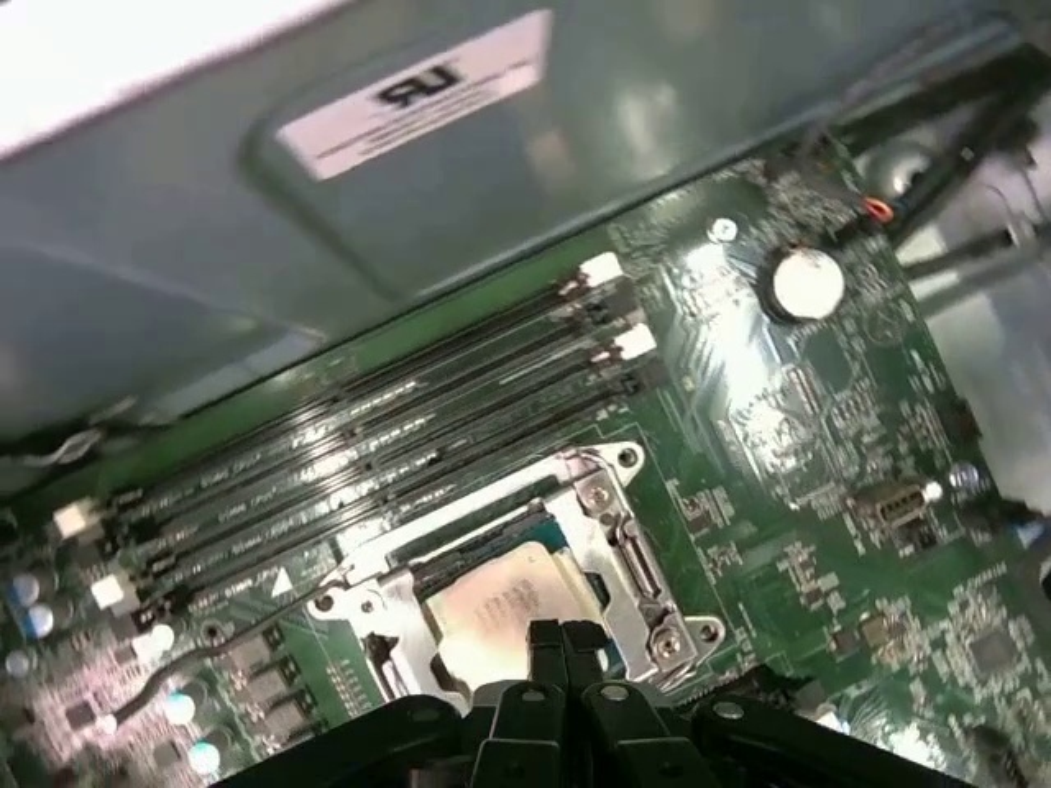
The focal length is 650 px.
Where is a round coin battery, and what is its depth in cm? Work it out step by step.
Pixel: (805, 283)
Edge pixels: (756, 285), (846, 285)
Apparent span = 846 - 756 = 90 px
Real span ~ 2.4 cm
Distance from the camera = focal length * real span / apparent span = 650 * 2.4 / 90 = 17.3 cm
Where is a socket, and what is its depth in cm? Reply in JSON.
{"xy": [495, 555], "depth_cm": 17.8}
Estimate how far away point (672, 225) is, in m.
0.184
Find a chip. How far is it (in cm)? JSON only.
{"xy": [488, 611], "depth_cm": 17.6}
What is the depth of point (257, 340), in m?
0.153
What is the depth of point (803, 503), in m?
0.188
